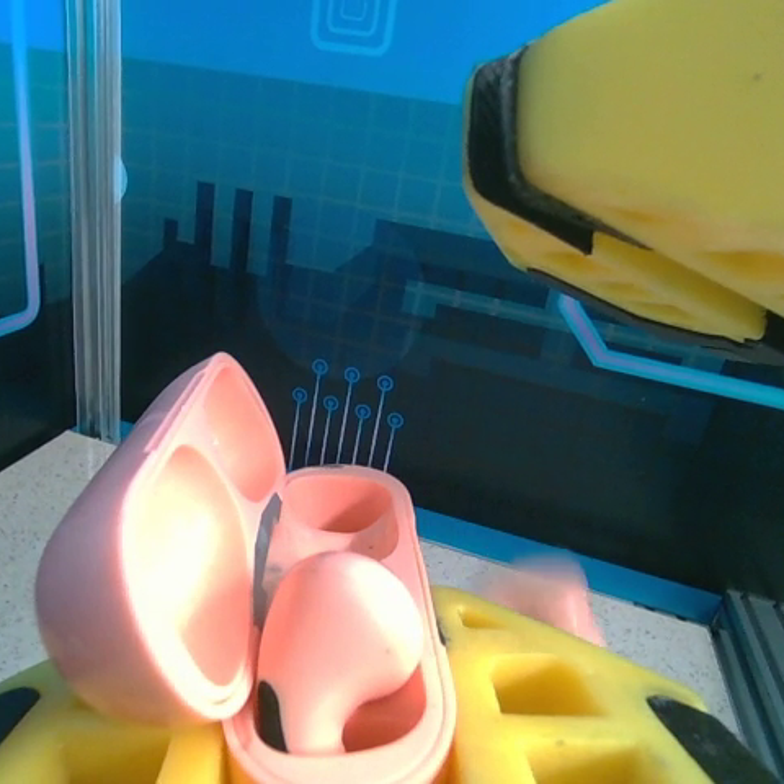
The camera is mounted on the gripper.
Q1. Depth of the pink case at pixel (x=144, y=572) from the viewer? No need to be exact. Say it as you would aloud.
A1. five centimetres

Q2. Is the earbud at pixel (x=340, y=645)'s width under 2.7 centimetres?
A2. yes

